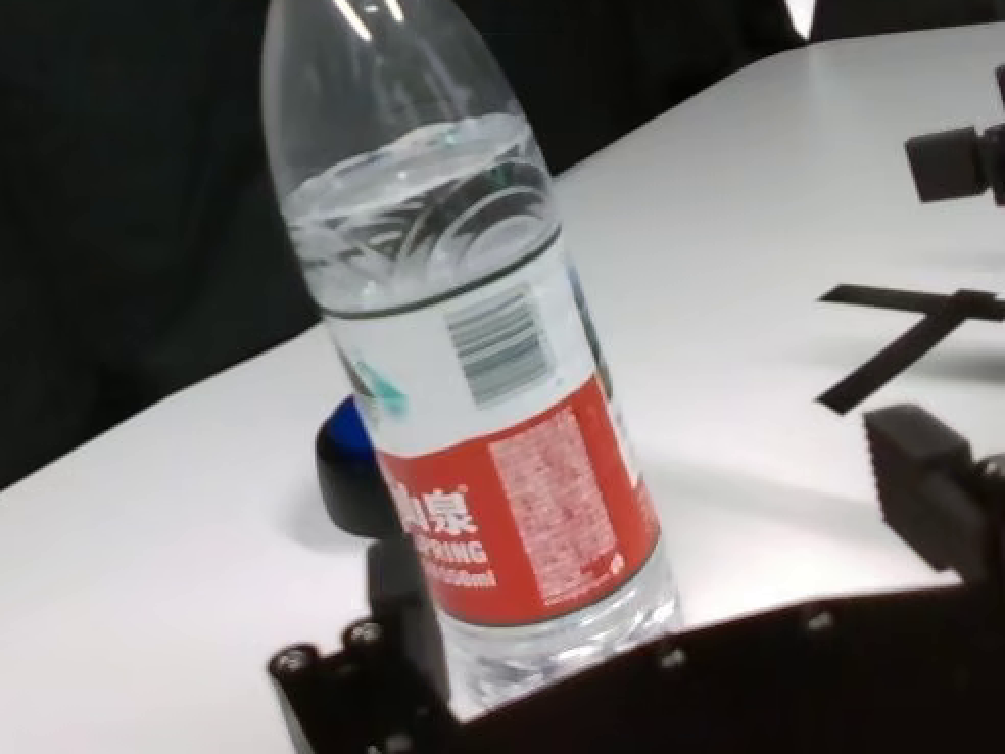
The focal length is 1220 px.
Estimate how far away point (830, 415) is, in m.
0.417
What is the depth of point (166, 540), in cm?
50.5
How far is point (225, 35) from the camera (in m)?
0.645
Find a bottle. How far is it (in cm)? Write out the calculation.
Position in the image: (413, 182)
Edge pixels: (318, 304), (558, 217)
Apparent span = sqrt((558 - 318)^2 + (304 - 217)^2) = 255 px
Real span ≈ 6.0 cm
Distance = focal length * real span / apparent span = 1220 * 6.0 / 255 = 28.7 cm
